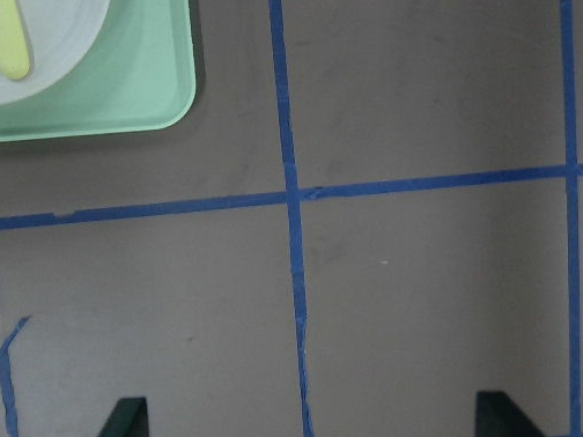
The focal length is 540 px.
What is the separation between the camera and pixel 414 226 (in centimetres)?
45.1

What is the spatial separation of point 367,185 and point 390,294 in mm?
94

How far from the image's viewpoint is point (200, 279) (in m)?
0.43

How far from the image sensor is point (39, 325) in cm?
42.4

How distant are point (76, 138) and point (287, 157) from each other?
16.5 cm

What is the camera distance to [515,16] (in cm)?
44.0

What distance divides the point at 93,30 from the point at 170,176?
12.3 cm

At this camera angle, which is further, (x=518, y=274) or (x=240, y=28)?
(x=518, y=274)

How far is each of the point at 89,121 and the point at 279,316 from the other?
0.22 m

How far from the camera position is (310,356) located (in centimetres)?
45.4

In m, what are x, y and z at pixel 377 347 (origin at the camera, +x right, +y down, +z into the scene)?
(0.073, 0.109, 0.460)

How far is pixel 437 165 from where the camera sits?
0.45 m

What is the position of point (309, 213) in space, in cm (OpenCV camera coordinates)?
(1.4, -0.4, 43.9)

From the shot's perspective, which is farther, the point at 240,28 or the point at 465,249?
the point at 465,249

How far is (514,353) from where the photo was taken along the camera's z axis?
475mm

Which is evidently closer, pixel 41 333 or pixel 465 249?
pixel 41 333

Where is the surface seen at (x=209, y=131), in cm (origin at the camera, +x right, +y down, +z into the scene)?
(-6.4, -6.9, 42.2)

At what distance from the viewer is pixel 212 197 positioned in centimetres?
42.8

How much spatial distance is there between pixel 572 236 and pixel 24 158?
45.4cm

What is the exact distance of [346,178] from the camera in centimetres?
43.9

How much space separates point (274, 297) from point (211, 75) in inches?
7.32
